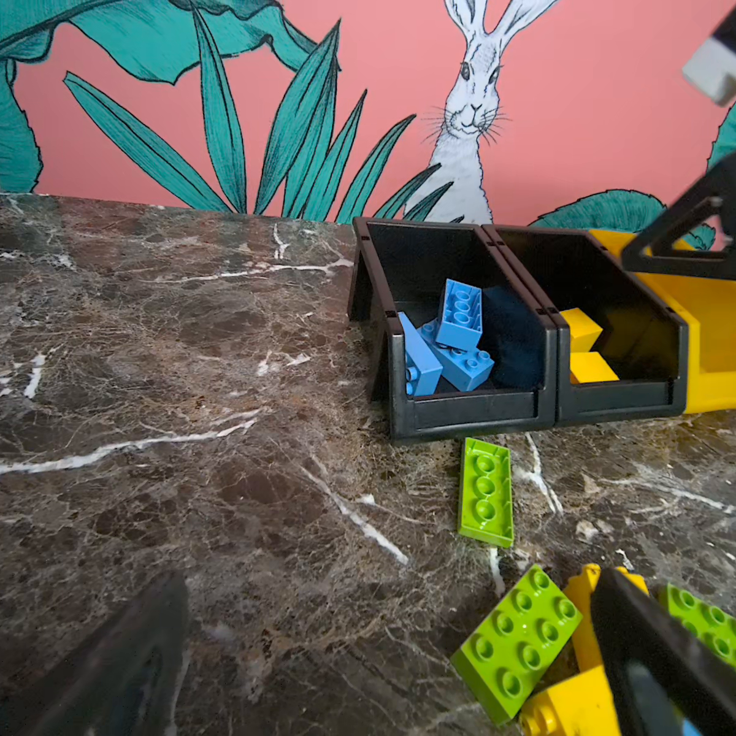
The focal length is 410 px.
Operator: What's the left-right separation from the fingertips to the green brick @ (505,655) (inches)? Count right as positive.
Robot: +2.3
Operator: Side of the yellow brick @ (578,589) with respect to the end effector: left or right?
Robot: right
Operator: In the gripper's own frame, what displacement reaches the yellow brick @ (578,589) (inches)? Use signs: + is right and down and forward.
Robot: (+4.2, +4.6, +3.3)
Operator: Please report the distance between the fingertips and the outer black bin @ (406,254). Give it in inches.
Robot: 12.3
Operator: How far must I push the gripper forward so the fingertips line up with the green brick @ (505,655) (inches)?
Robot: 2.0
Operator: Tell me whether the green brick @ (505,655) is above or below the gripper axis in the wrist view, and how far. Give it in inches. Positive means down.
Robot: +4.6
